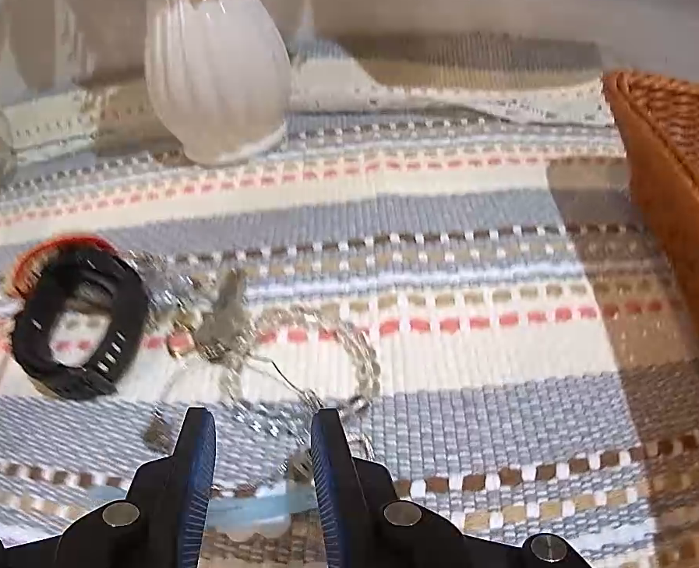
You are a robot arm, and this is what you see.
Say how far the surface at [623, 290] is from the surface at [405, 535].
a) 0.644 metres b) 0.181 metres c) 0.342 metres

b)

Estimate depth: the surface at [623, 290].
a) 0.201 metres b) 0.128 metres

a)

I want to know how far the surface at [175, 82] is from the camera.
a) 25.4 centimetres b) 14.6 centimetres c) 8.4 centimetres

a)

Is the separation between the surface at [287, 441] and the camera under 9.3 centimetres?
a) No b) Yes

a)

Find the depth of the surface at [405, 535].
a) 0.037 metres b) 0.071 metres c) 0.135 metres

b)

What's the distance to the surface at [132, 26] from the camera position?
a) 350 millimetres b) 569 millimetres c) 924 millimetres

a)

